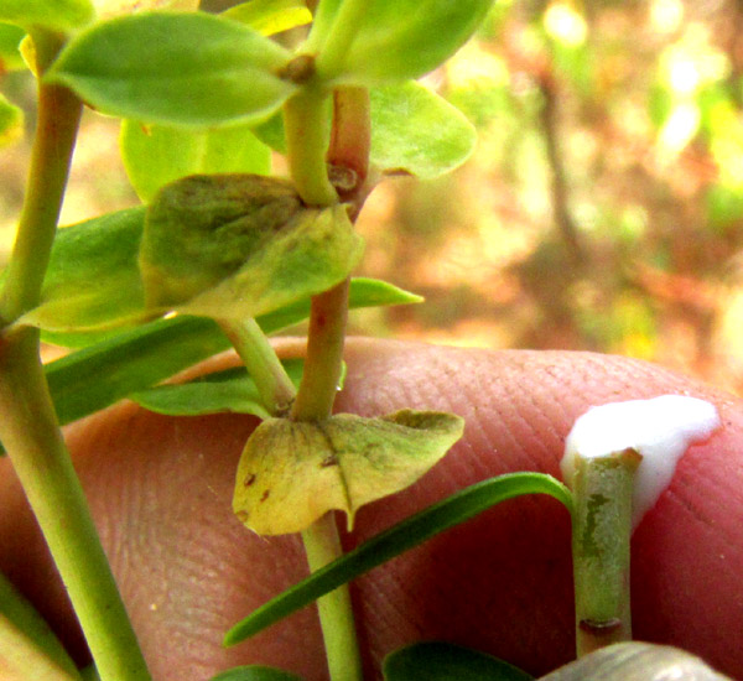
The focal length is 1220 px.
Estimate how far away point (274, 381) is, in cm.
6.4
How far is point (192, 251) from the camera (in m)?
0.05
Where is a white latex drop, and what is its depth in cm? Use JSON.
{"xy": [643, 436], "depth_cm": 7.2}
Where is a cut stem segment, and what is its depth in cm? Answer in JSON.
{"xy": [602, 547], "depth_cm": 6.3}
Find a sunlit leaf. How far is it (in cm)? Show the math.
Location: (167, 351)
Edges: (52, 388), (412, 295)
Apparent size = sqrt((412 - 52)**2 + (388 - 295)**2) = 372 px
Real size ~ 2.2 cm
Depth = focal length * real size / apparent size = 1220 * 2.2 / 372 = 7.2 cm
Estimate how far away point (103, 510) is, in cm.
8.8
